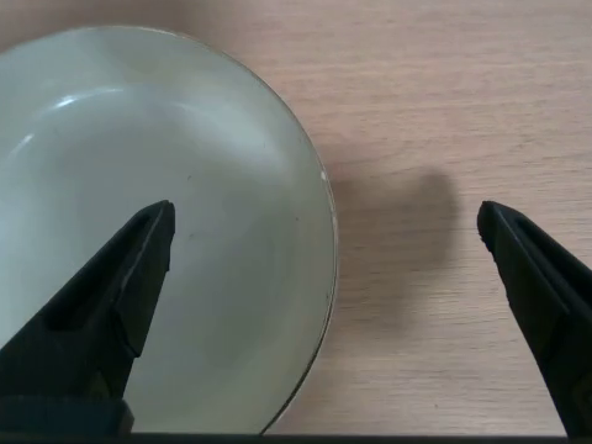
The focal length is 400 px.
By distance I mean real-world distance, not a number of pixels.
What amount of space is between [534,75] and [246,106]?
12.3 cm

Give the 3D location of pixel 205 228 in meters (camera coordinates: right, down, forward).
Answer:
(-0.035, 0.003, 0.157)

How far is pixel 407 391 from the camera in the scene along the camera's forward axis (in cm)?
14.3

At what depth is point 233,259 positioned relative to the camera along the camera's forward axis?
154mm

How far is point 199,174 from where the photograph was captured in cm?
15.9

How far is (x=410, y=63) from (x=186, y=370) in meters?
0.15

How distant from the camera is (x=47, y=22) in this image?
0.18 meters

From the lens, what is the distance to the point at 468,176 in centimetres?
15.9

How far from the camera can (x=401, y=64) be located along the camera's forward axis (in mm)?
171

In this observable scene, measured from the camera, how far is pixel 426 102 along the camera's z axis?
6.55 inches

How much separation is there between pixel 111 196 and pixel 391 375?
12.7 centimetres

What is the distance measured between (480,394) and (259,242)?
9.6cm

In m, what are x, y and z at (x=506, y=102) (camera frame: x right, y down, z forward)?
(0.088, -0.050, 0.166)

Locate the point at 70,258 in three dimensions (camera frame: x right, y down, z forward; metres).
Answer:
(-0.089, 0.014, 0.160)

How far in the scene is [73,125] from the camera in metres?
0.16

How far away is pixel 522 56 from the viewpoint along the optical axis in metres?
0.17

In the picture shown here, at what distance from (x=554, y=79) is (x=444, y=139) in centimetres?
5.6
